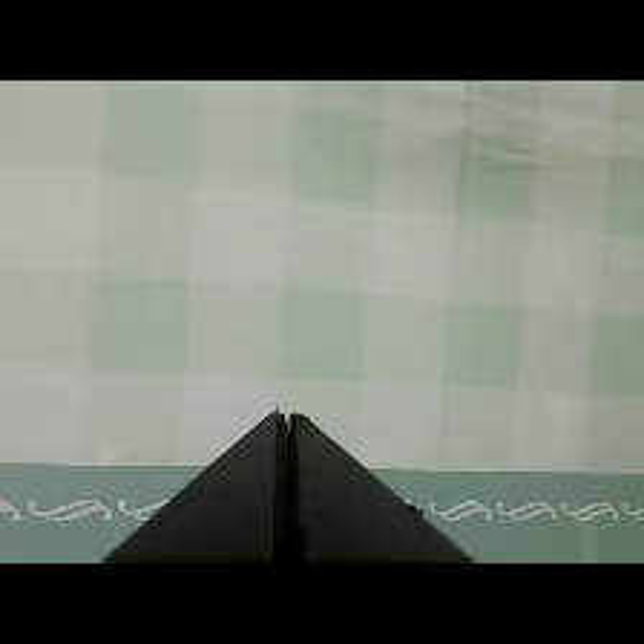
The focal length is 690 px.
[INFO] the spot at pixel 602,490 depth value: 341 millimetres.
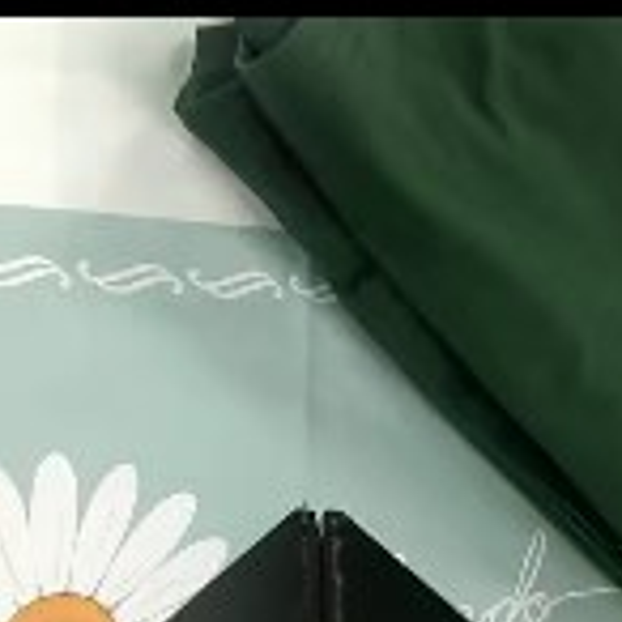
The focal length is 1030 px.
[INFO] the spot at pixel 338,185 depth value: 335 millimetres.
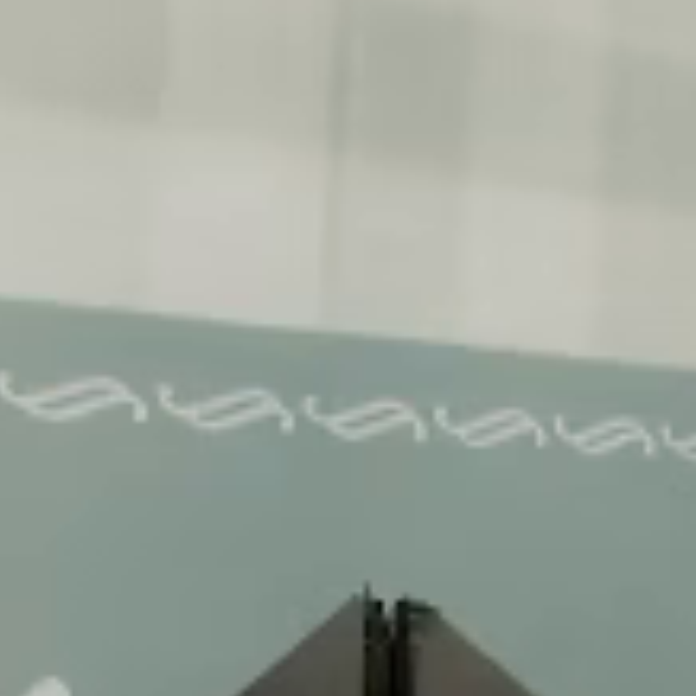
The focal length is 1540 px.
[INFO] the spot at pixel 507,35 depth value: 371 millimetres.
